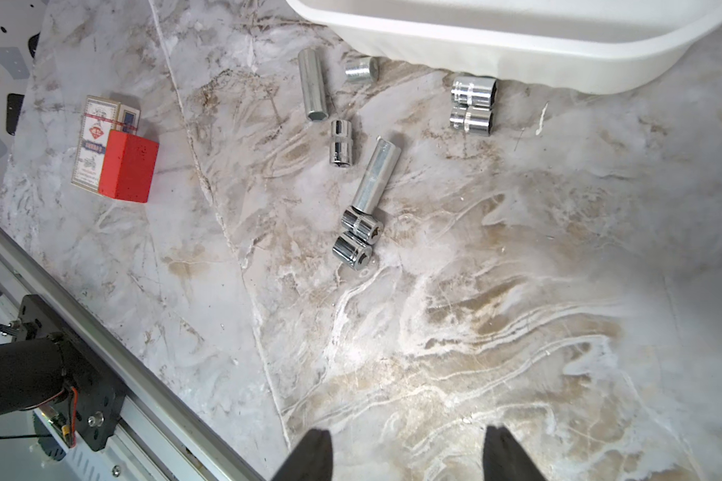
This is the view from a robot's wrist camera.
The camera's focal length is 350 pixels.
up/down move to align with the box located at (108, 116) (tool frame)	Up by 4.0 cm.
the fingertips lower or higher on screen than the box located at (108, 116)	Lower.
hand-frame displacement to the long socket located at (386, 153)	Left by 1.7 cm, then up by 3.4 cm, then forward by 17.6 cm.
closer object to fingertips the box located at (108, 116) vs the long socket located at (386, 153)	The long socket.
